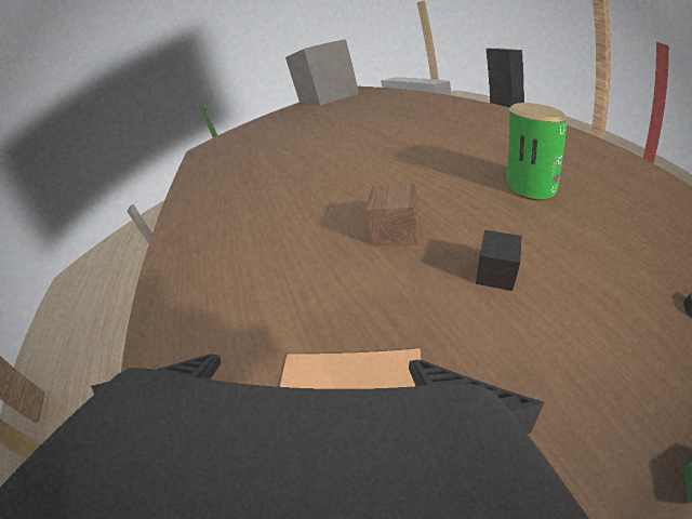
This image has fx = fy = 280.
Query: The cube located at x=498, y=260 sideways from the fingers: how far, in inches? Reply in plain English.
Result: 5.4 in right or so.
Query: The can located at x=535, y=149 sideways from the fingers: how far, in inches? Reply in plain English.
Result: 9.1 in right or so.
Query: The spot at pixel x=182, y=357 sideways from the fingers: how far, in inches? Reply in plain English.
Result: 6.0 in left or so.
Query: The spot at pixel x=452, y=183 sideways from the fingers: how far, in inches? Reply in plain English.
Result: 6.6 in right or so.
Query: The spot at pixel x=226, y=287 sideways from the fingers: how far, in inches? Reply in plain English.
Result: 4.8 in left or so.
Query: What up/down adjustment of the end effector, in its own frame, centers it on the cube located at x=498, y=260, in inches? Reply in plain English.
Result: You need 0.9 in up.
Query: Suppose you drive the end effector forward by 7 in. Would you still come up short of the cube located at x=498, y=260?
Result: No
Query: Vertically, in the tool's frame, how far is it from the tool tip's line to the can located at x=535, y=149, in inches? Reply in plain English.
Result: Nudge it 5.3 in up.
